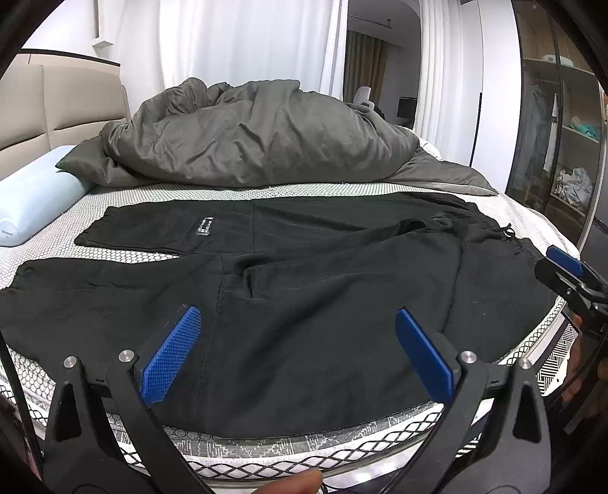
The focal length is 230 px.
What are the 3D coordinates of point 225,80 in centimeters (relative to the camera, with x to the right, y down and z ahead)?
(-56.9, -124.0, 140.5)

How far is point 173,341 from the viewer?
0.267 ft

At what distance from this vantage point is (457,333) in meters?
0.21

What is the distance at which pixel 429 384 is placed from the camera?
0.07 meters

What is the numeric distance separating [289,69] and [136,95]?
122.4 cm

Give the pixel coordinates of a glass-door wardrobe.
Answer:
(562,133)

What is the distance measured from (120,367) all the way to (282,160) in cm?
58.1

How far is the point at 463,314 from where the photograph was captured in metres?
0.23

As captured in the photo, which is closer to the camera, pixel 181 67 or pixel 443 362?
pixel 443 362

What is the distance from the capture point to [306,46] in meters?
1.38

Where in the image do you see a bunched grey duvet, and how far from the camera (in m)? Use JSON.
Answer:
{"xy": [258, 133], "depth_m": 0.590}

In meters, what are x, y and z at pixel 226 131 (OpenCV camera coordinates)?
(-0.211, -0.322, 0.595)

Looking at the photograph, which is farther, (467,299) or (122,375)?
(467,299)

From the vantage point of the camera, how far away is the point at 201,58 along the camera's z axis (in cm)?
123.4

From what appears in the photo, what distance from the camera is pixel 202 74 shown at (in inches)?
51.82

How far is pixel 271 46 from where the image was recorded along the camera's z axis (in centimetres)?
133.5

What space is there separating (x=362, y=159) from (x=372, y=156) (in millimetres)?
49

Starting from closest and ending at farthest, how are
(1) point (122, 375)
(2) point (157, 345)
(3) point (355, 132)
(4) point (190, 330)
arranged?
(1) point (122, 375), (2) point (157, 345), (4) point (190, 330), (3) point (355, 132)

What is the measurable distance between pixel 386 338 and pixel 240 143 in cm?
57.4
